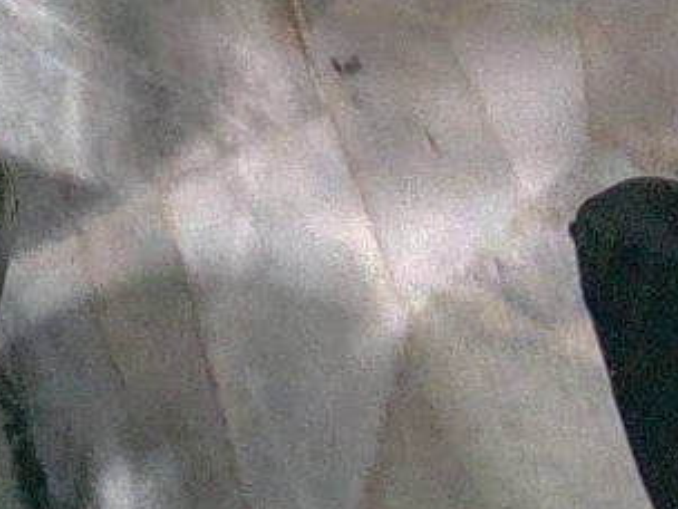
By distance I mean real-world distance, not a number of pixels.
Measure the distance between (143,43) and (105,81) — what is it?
0.147 feet

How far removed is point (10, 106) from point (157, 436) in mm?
285

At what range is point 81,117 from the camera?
70.3cm

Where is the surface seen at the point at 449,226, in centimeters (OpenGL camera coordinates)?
(8.4, 2.3, -72.9)

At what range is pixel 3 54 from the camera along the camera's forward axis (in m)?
0.704

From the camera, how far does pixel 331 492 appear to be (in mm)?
686

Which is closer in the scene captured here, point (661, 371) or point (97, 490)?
point (661, 371)

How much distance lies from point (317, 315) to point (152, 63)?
0.796 feet

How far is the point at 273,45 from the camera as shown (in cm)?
73.4

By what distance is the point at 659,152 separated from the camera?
0.763 metres

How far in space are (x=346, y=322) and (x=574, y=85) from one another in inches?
10.72

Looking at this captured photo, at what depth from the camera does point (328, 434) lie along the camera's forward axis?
692 mm

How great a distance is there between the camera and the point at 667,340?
9.0 centimetres

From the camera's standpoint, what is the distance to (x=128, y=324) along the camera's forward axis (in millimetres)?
685

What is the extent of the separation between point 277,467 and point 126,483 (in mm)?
112

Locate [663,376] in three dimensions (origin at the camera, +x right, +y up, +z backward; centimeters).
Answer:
(3.0, -1.1, -9.2)

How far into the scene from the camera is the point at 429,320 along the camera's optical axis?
71.5cm

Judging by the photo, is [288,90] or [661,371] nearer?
[661,371]

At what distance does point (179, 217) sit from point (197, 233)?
19 mm

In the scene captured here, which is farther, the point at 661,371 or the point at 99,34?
the point at 99,34

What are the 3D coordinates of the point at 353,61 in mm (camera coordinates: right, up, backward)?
(11, 158, -741)
